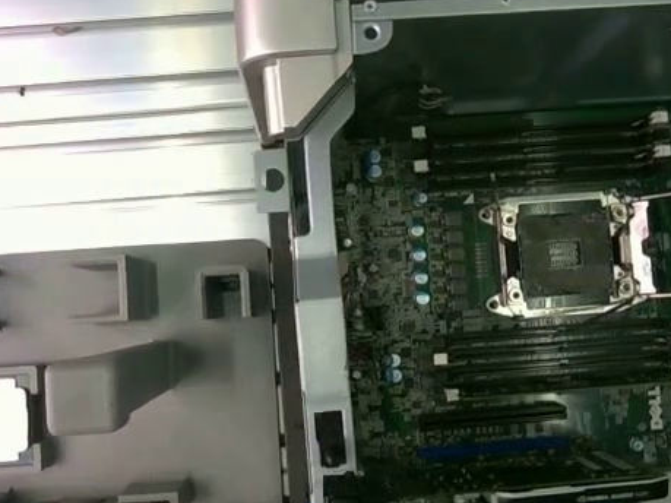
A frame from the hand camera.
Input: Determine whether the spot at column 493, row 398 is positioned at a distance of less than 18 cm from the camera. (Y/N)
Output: N
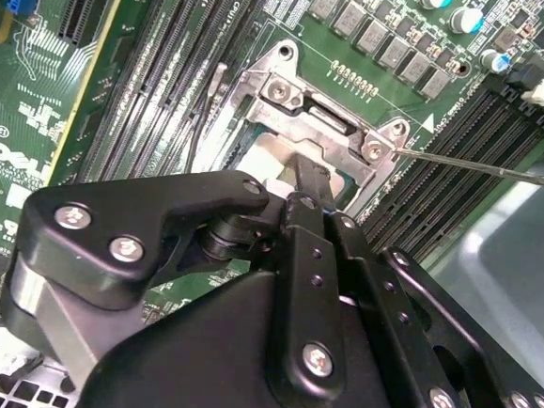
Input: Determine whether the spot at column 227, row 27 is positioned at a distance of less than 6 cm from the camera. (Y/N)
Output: N
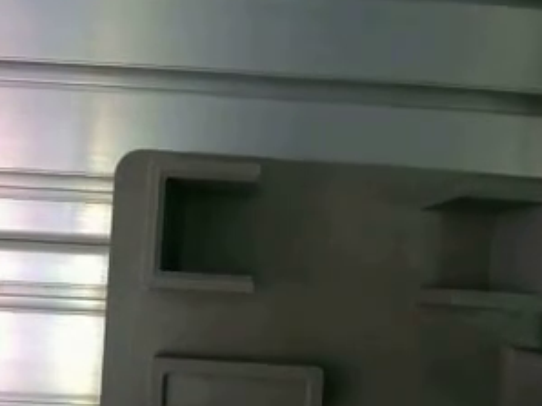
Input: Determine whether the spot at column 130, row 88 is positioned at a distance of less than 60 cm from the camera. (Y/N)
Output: Y
